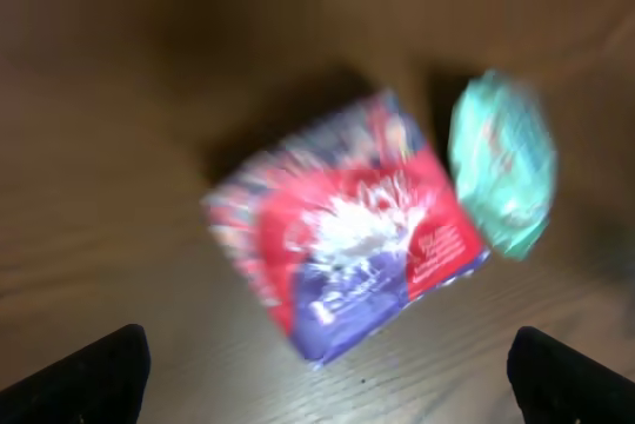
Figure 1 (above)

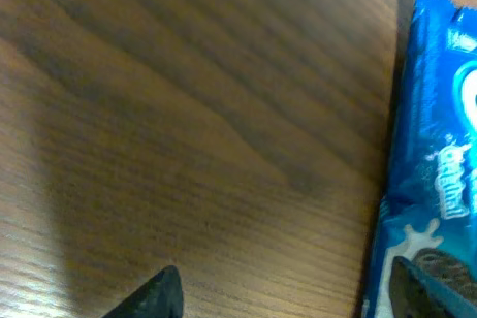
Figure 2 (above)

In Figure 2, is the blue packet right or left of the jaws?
Right
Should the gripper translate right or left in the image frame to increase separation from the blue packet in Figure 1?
Left
